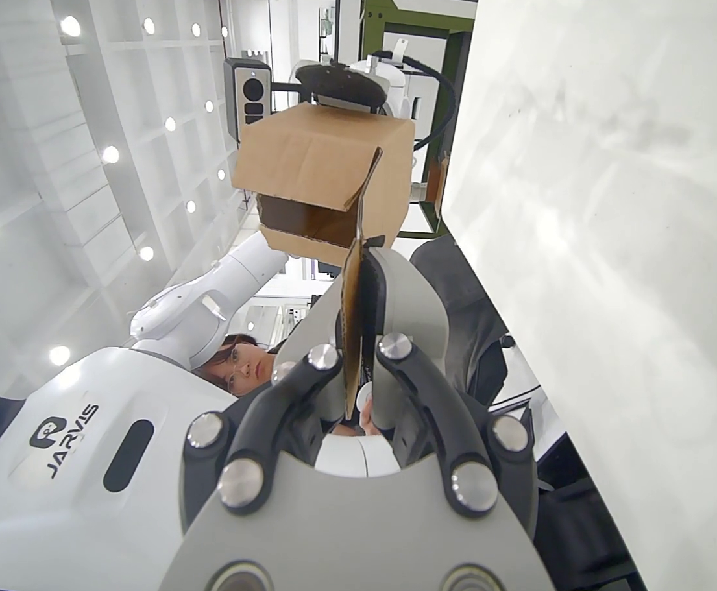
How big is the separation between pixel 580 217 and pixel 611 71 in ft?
0.41

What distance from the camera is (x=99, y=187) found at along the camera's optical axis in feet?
13.38

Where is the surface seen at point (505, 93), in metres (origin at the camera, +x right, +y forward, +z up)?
(0.198, 0.380, 0.274)

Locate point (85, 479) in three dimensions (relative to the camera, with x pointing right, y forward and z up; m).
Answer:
(-0.249, 0.281, -0.169)

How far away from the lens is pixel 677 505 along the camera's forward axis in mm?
190

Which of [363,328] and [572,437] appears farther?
[572,437]

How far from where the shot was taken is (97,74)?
145.10 inches

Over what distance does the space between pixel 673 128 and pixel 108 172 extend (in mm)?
5898

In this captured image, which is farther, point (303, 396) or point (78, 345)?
point (78, 345)

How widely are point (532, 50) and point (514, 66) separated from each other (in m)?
0.04

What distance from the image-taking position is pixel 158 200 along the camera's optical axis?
5.05m

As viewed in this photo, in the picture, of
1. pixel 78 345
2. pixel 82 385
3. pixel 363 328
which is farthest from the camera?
pixel 78 345

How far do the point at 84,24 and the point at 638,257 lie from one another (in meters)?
5.92

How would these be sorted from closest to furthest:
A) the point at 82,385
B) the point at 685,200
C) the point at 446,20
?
the point at 685,200 < the point at 82,385 < the point at 446,20

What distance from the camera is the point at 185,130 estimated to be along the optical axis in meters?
5.32

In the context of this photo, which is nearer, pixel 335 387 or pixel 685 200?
pixel 335 387

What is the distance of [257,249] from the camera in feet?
1.87

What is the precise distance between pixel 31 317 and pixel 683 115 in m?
5.37

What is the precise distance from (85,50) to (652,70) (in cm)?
587.1

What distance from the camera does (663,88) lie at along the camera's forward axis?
0.18 meters

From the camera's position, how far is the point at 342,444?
1.432 ft

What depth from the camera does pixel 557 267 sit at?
0.32 metres

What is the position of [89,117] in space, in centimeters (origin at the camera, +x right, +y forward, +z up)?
(-372.1, 394.0, 242.6)
